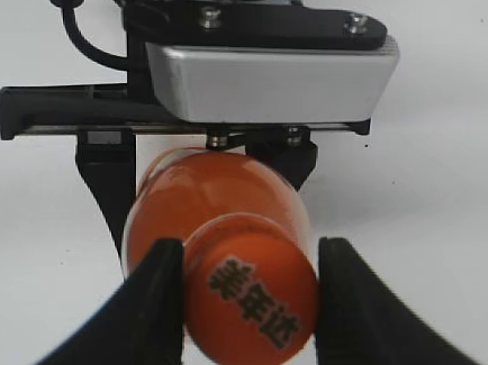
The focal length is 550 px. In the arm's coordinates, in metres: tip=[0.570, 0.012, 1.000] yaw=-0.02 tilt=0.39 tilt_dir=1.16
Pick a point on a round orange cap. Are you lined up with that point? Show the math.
Round orange cap: at (253, 301)
Going straight down, the gripper lands at: (252, 281)
Offset right in the picture ≈ -0.002 m
Offset up in the picture ≈ -0.001 m
Picture right, in the arm's axes = (cos(yaw), sin(yaw)) = (cos(-0.02), sin(-0.02)) = (1.000, -0.020)
Picture up, in the arm's axes = (-sin(yaw), cos(yaw)) = (0.020, 1.000)
Move = offset right * picture right + offset up * picture up = -0.002 * (1.000, -0.020) + (-0.001) * (0.020, 1.000) = (-0.002, -0.001) m
Target = tip + move = (0.570, 0.012) + (-0.002, -0.001) = (0.568, 0.011) m
Distance to move = sqrt((-0.002)^2 + (-0.001)^2) = 0.002 m
Lined up (within 0.02 m)? 0.002 < 0.02, so yes
